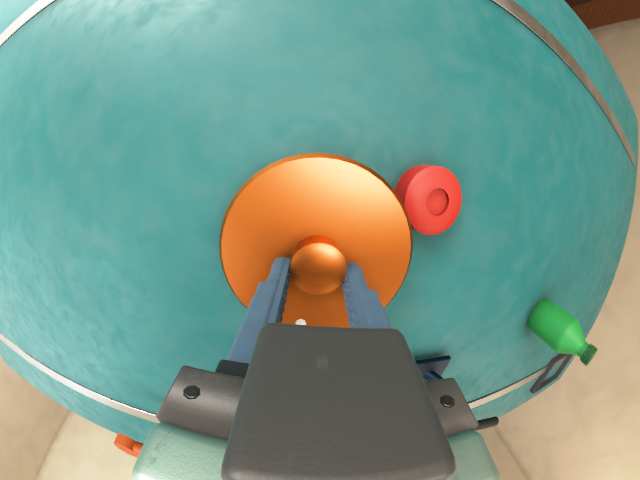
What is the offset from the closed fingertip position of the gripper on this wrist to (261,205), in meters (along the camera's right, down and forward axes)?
(-0.036, -0.044, -0.013)

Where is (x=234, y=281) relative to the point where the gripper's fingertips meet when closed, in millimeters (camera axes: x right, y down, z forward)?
(-62, 9, 4)

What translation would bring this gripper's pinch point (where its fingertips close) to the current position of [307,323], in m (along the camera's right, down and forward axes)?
(-0.008, 0.045, 0.018)

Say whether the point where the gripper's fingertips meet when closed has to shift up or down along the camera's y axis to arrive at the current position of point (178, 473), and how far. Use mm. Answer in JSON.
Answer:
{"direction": "down", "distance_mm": 23}

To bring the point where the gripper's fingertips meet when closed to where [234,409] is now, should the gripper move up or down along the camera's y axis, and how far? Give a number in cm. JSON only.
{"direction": "down", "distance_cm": 1.8}

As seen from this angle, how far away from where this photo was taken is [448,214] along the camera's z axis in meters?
0.188

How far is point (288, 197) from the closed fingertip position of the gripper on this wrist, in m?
0.054

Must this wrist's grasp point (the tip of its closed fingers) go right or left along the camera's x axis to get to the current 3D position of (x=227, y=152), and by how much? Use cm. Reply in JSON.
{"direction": "left", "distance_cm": 7.2}

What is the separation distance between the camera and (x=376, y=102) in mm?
177

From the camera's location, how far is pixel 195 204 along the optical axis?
0.610 feet

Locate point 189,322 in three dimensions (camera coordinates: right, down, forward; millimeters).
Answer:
(-139, 88, 222)

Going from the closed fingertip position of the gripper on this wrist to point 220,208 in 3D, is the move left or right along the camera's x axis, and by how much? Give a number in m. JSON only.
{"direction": "left", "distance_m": 0.081}

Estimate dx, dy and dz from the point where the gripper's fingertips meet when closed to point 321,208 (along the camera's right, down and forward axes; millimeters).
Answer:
(3, -42, -11)

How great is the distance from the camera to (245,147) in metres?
0.177

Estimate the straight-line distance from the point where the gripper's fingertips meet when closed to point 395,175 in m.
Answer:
0.108

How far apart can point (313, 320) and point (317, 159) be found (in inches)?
4.75

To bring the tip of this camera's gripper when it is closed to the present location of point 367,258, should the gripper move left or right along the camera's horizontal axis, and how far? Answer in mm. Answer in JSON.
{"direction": "right", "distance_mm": 36}

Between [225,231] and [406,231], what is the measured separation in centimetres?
12.7

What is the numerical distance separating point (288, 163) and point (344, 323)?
12.9 cm

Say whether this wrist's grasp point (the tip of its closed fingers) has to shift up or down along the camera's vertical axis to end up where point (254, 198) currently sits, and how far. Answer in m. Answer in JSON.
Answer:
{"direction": "up", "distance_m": 0.049}
